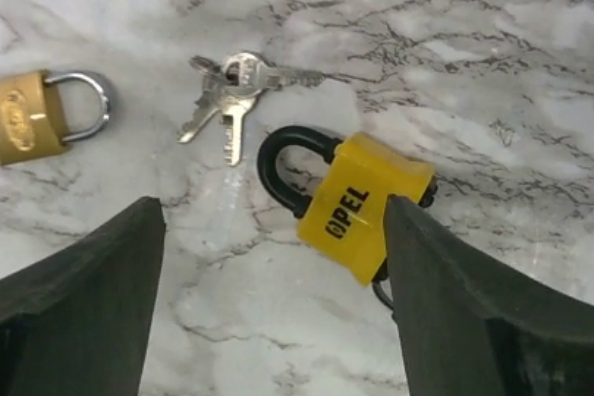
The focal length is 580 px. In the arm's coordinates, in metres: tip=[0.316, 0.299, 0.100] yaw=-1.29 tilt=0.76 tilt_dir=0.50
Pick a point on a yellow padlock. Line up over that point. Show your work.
Yellow padlock: at (365, 203)
Where the gripper would land: (321, 161)
Error right in the picture ≈ 0.019 m
Error up in the picture ≈ -0.012 m
Picture right, in the arm's axes = (cos(yaw), sin(yaw)) = (cos(-1.29), sin(-1.29)) = (0.277, -0.961)
Picture up, in the arm's axes = (-sin(yaw), cos(yaw)) = (0.961, 0.277)
Move = error right · picture right + error up · picture up = 0.019 · (0.277, -0.961) + (-0.012) · (0.961, 0.277) = (-0.006, -0.022) m
New position = tip + move = (0.316, 0.299) + (-0.006, -0.022) = (0.310, 0.277) m
Distance to move = √((-0.006)² + (-0.022)²) = 0.023 m
Lined up before moving (within 0.02 m)? 0.023 ≥ 0.02, so no
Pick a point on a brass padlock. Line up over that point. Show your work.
Brass padlock: at (31, 115)
Where the gripper would land: (321, 161)
Error right in the picture ≈ -0.122 m
Error up in the picture ≈ 0.017 m
Picture right, in the arm's axes = (cos(yaw), sin(yaw)) = (cos(-1.29), sin(-1.29)) = (0.277, -0.961)
Picture up, in the arm's axes = (-sin(yaw), cos(yaw)) = (0.961, 0.277)
Move = error right · picture right + error up · picture up = -0.122 · (0.277, -0.961) + 0.017 · (0.961, 0.277) = (-0.017, 0.122) m
New position = tip + move = (0.316, 0.299) + (-0.017, 0.122) = (0.299, 0.421) m
Distance to move = √((-0.017)² + 0.122²) = 0.123 m
Lined up before moving (within 0.02 m)? 0.123 ≥ 0.02, so no
